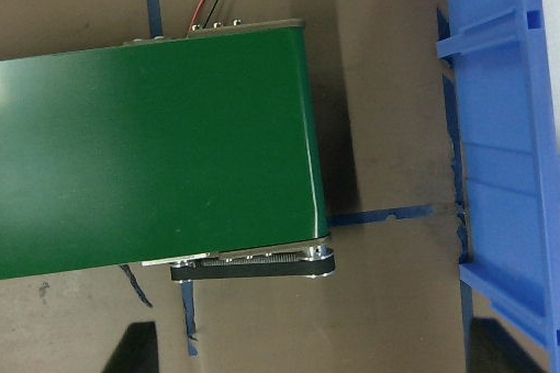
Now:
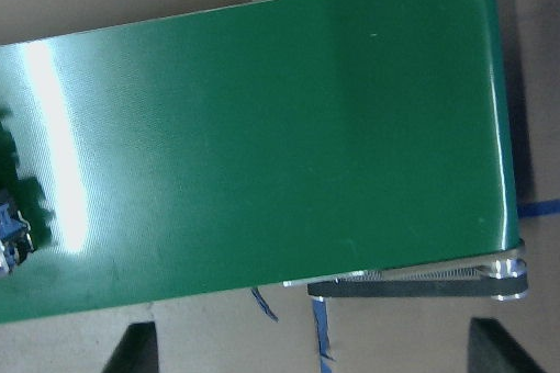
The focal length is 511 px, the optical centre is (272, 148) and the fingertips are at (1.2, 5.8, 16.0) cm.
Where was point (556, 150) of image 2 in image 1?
[375, 172]
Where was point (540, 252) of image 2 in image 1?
[366, 251]
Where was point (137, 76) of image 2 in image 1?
[39, 95]
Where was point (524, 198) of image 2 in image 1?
[351, 208]
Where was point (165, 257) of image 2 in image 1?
[59, 238]
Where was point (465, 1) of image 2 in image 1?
[282, 53]
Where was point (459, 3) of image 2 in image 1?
[278, 55]
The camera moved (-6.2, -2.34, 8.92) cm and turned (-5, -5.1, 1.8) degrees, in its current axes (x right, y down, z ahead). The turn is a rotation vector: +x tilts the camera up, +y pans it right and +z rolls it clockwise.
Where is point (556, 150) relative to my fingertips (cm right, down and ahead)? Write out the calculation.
Same point in image 1: (375, 172)
Lens distortion: small
With the camera's turn undone = (375, 172) rotated by (5, 5.1, -1.8) degrees = (423, 123)
Disparity in x = 423 - 556 = -133 px
Pixels from centre = 423 - 272 = 151 px
Depth = (focal length × move right - pixels from centre × move ahead) / disparity = (511 × (-6.2) - 151 × 8.92) / (-133) = (-3168.2 - 1346.92) / (-133) = -4515.12 / (-133) = 33.9 cm
Right of the camera = (x - centre x) × depth / focal length = (556 - 272) × 33.9 / 511 = 18.8 cm
Down from the camera = (y - centre y) × depth / focal length = (150 - 148) × 33.9 / 511 = 0.1 cm
From the fingertips = (right, down, depth) - fingertips = (18.8, 0.1, 33.9) - (1.2, 5.8, 16.0) = (17.6, -5.7, 17.9) cm
If I closed now, would that point be between the fingertips? no
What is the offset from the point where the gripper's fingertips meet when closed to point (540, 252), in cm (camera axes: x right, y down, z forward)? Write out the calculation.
Same point in image 1: (366, 251)
Lens distortion: small
With the camera's turn undone = (366, 251) rotated by (5, 5.1, -1.8) degrees = (415, 203)
Disparity in x = 415 - 540 = -125 px
Pixels from centre = 415 - 272 = 143 px
Depth = (focal length × move right - pixels from centre × move ahead) / disparity = (511 × (-6.2) - 143 × 8.92) / (-125) = (-3168.2 - 1275.56) / (-125) = -4443.76 / (-125) = 35.6 cm
Right of the camera = (x - centre x) × depth / focal length = (540 - 272) × 35.6 / 511 = 18.7 cm
Down from the camera = (y - centre y) × depth / focal length = (252 - 148) × 35.6 / 511 = 7.2 cm
From the fingertips = (right, down, depth) - fingertips = (18.7, 7.2, 35.6) - (1.2, 5.8, 16.0) = (17.5, 1.4, 19.6) cm
If I closed now, would that point be between the fingertips? no
